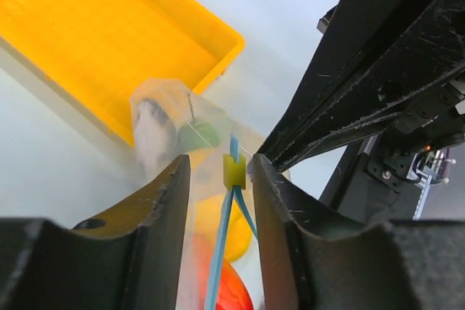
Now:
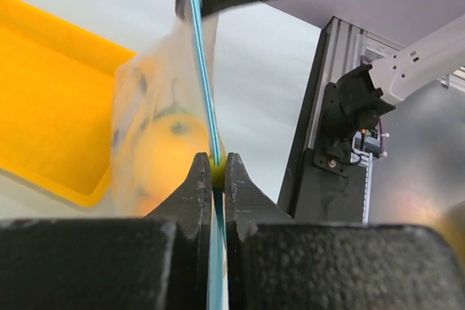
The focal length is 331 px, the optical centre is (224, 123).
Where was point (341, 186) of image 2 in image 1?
[390, 200]
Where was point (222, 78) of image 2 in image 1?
[292, 61]
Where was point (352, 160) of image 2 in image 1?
[408, 177]
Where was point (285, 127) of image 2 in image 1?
hidden
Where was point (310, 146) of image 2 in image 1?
[367, 151]
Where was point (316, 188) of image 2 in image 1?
[364, 195]
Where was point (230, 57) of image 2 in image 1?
[305, 43]
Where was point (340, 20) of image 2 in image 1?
hidden
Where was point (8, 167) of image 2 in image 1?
[75, 93]
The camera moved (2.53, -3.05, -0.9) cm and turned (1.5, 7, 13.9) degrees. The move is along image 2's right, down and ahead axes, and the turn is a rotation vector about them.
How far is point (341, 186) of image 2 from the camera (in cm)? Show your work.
Match in image 1: (390, 200)
Lens distortion: small
Corrected for the turn = (390, 200) rotated by (-1.5, -7, -13.9) degrees = (357, 169)
Shift in y = 169 - 186 = -17 px
Pixels from centre = 169 - 123 = 46 px
Depth = (focal length * move down - pixels from centre * move ahead) / shift = (331 * (-3.05) - 46 * (-0.9)) / (-17) = (-1009.55 - (-41.4)) / (-17) = -968.15 / (-17) = 56.9 cm
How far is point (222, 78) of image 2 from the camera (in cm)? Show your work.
Match in image 1: (292, 61)
Lens distortion: small
Corrected for the turn = (292, 61) rotated by (-1.5, -7, -13.9) degrees = (235, 61)
Shift in y = 61 - 78 = -17 px
Pixels from centre = 61 - 123 = -62 px
Depth = (focal length * move down - pixels from centre * move ahead) / shift = (331 * (-3.05) - (-62) * (-0.9)) / (-17) = (-1009.55 - 55.8) / (-17) = -1065.35 / (-17) = 62.7 cm
